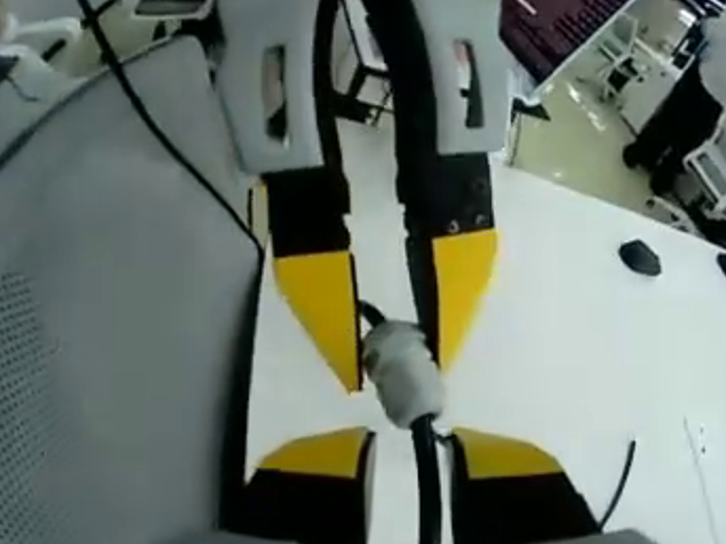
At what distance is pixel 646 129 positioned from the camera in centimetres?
280.7

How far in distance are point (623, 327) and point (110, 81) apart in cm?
65.0

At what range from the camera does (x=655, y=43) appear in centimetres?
329.4

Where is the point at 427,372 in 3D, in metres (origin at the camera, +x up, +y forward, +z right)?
(-0.029, 0.124, 0.018)

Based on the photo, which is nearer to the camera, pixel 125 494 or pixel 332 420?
pixel 125 494

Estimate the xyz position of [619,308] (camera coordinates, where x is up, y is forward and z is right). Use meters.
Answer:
(-0.061, 0.580, 0.376)

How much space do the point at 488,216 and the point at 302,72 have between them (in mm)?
64

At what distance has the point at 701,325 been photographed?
64.0cm

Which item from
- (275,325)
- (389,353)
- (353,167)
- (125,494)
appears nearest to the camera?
(389,353)

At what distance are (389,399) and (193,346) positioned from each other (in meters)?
0.227

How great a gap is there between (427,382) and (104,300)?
0.181 m

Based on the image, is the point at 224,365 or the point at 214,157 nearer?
the point at 214,157

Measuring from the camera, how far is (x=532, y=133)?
102.34 inches

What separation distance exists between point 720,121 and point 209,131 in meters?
2.992

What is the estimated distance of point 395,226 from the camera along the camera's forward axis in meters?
0.525

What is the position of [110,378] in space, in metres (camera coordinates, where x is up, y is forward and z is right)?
(-0.060, 0.213, -0.140)

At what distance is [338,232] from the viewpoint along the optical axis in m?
0.114

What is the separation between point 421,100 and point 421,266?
47mm

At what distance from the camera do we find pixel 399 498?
333 mm

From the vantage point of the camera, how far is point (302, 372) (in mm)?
378

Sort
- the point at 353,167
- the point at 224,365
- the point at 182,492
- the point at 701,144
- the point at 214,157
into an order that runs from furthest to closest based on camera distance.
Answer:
the point at 701,144 → the point at 353,167 → the point at 224,365 → the point at 214,157 → the point at 182,492

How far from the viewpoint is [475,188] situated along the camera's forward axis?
0.119m

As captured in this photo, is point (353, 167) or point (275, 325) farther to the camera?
point (353, 167)
